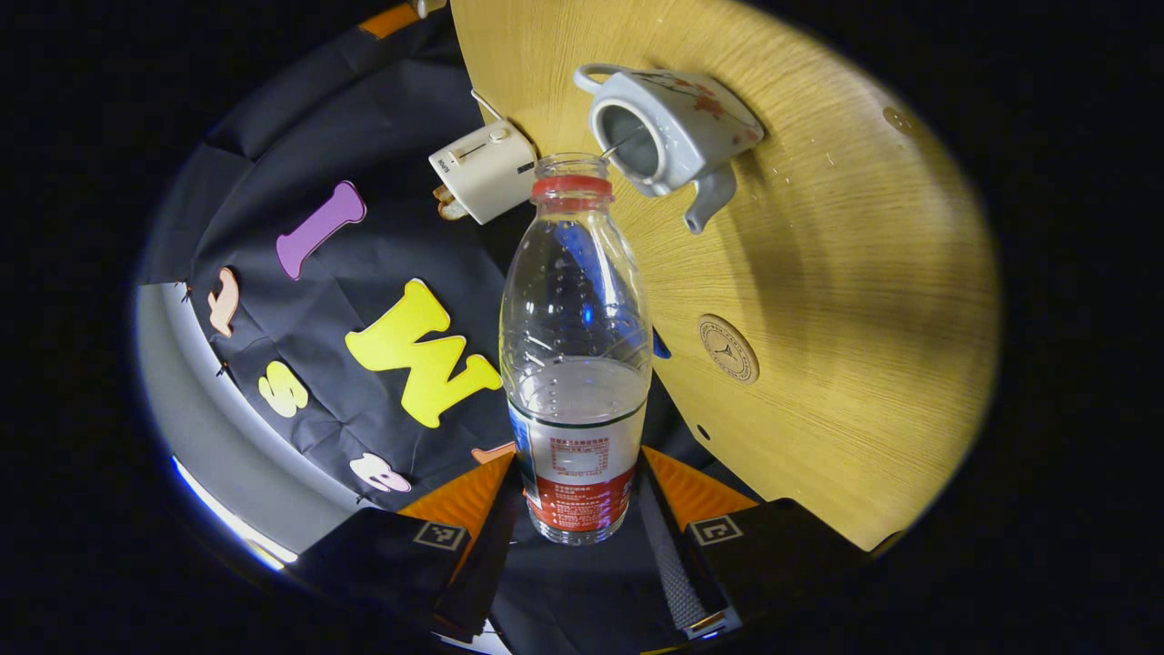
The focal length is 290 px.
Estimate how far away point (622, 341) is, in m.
0.10
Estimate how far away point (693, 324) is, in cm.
35.5
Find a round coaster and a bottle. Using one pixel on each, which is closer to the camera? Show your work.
Round coaster: pixel (725, 344), depth ≈ 30.6 cm
Bottle: pixel (576, 317), depth ≈ 9.5 cm
Compare the depths: 9.5 < 30.6
Closer: bottle
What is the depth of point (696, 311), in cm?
32.4
